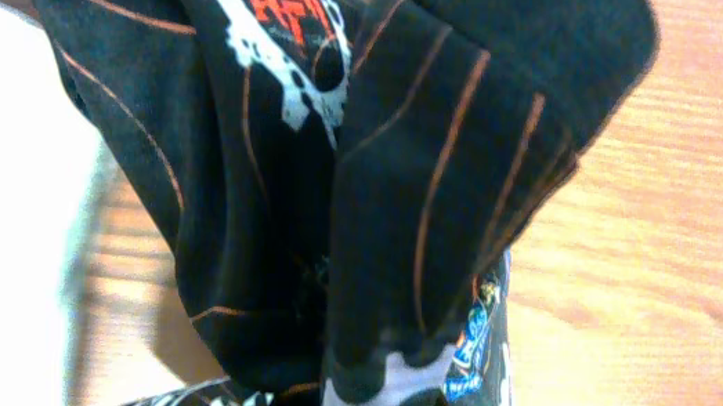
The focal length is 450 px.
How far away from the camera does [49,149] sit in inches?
7.92

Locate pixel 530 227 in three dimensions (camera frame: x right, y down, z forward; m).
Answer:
(0.085, 0.012, 0.227)

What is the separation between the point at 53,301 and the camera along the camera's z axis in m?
0.20

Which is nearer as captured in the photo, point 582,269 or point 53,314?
point 53,314

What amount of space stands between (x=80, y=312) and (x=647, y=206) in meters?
0.28

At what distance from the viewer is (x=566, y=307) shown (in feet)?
0.75

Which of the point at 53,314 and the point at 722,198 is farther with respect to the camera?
the point at 722,198

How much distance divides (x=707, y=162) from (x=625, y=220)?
0.183ft

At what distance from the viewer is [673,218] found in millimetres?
235

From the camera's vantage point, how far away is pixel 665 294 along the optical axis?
235mm

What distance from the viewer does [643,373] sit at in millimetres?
235

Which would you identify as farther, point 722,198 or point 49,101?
point 722,198

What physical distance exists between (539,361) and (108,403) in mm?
208

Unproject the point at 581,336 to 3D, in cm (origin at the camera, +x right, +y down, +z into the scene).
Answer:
(11.2, 6.8, 23.1)

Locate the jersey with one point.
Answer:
(438, 149)

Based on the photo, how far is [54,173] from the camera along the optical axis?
202 mm

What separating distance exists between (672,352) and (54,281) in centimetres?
30.8

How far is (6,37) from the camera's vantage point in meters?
0.20
